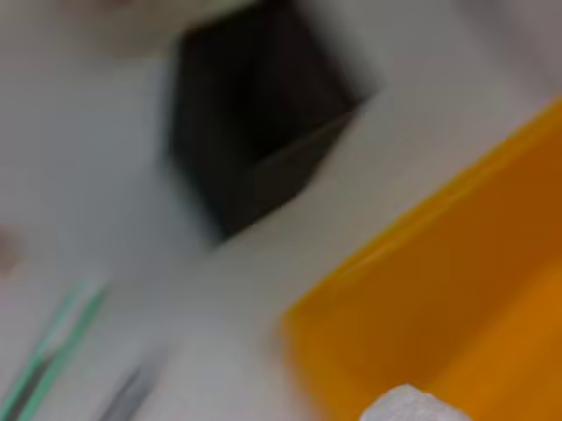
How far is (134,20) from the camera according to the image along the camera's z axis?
360 mm

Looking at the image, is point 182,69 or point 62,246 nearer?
point 182,69

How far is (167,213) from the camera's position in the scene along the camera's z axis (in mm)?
332

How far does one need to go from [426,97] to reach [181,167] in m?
0.193

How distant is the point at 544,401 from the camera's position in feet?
1.132

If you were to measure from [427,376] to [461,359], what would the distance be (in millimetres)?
27

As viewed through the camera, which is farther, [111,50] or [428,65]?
[428,65]

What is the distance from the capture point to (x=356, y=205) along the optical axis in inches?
14.38

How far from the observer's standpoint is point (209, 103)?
0.255 m

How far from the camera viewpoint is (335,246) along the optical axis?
35.3cm

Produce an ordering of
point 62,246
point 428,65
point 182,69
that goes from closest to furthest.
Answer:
1. point 182,69
2. point 62,246
3. point 428,65

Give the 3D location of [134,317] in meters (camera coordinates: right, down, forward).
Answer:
(-0.088, 0.061, 0.310)

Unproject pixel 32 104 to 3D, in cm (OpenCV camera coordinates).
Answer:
(-15.6, -6.6, 33.0)

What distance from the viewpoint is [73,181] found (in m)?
0.324

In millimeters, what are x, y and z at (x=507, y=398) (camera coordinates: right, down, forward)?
(140, 119, 341)

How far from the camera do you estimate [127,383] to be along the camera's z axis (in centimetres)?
29.7

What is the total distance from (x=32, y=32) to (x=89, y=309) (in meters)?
0.181

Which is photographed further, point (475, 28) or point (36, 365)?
point (475, 28)

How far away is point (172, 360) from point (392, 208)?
0.580 ft

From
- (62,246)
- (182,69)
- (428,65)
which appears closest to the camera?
(182,69)

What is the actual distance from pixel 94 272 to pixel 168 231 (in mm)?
48

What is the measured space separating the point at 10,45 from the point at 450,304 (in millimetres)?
327

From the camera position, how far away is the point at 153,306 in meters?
0.314
